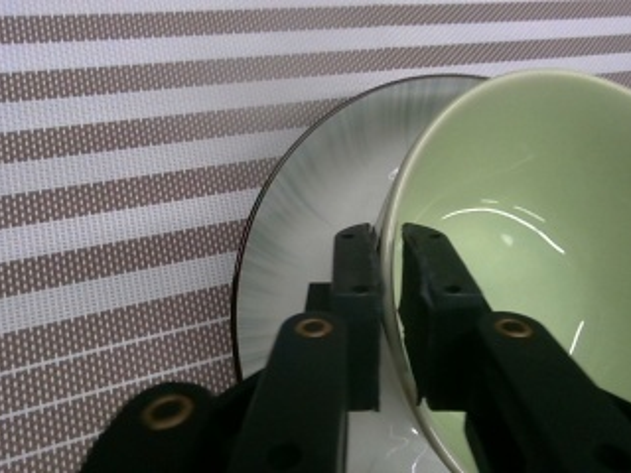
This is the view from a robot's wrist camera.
Find the depth of the spot at pixel 562,280. No need to be exact. Don't use digits. Answer: seventeen centimetres
depth from camera for the white plate near 322,198
No need to be exact. Don't use digits. Answer: sixteen centimetres
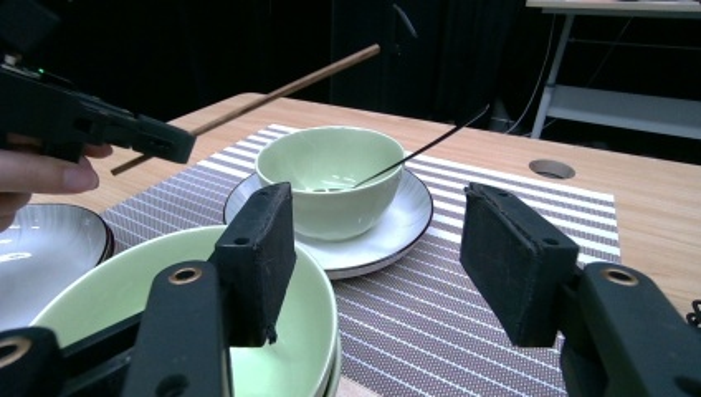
Find the depth of the grey plate near 40,255. No need to be exact. Don't use digits. Answer: twenty-nine centimetres
depth from camera for the white plate near 397,232
No need to be exact. Don't use digits. Answer: thirty-one centimetres
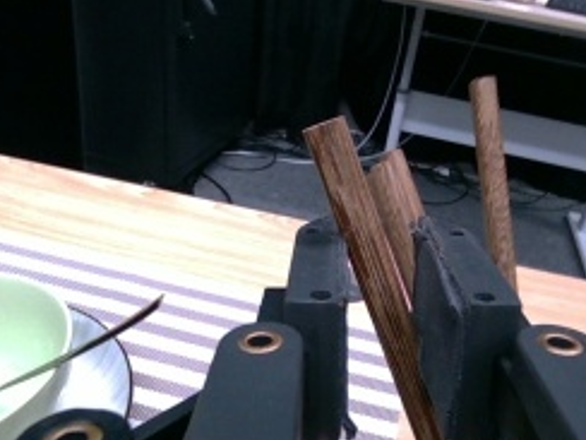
Find the depth of the spot at pixel 299,304. No need to be exact. Don't use digits. Answer: eight centimetres
depth from camera for the chopsticks near 371,239
No need to be exact. Don't use digits. Answer: ten centimetres
